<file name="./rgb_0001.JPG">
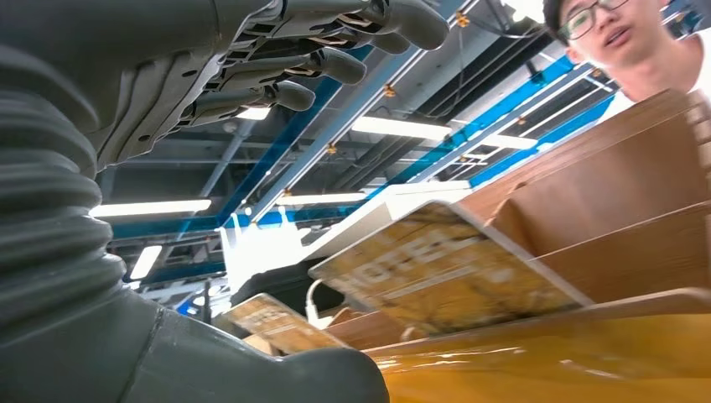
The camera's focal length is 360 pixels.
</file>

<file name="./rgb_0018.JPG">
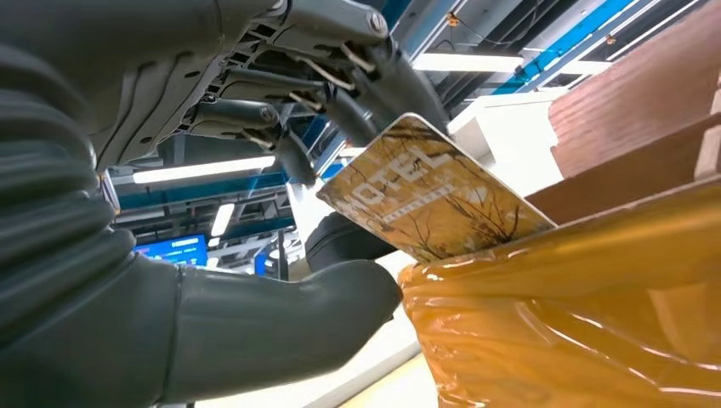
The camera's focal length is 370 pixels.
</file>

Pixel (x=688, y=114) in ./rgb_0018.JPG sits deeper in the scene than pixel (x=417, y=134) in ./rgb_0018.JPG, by 9.4 cm.
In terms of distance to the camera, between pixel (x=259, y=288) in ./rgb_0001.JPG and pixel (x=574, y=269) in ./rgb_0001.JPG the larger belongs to pixel (x=259, y=288) in ./rgb_0001.JPG.
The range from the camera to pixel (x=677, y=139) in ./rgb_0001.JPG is 16.0 cm.
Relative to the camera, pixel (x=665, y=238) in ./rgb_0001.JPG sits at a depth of 9.7 cm.
